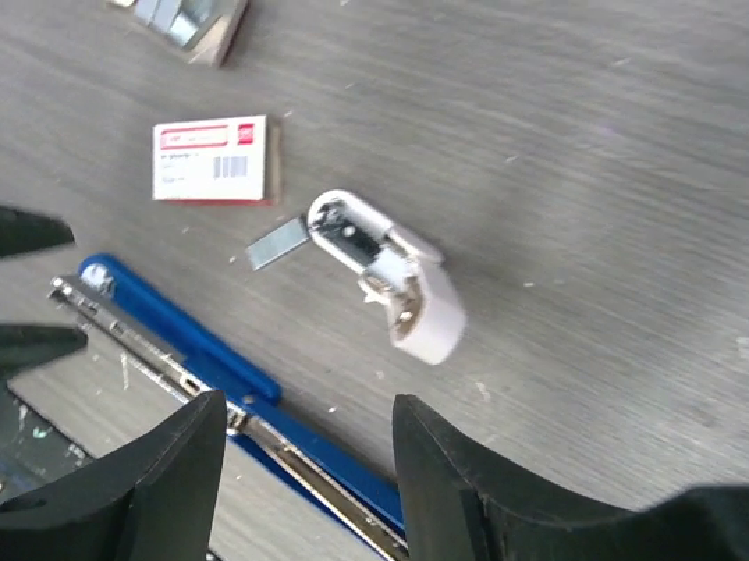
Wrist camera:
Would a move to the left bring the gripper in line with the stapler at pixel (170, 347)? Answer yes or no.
Yes
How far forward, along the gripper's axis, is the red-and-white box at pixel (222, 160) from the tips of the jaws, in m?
That'd be 0.153 m.
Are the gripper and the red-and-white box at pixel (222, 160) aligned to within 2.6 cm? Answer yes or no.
No
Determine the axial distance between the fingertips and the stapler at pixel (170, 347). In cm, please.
It's 10.4 cm.
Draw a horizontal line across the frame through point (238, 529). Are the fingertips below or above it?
The fingertips appear above point (238, 529) in the frame.
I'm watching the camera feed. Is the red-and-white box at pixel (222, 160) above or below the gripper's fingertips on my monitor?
The red-and-white box at pixel (222, 160) appears above the gripper's fingertips in the photo.
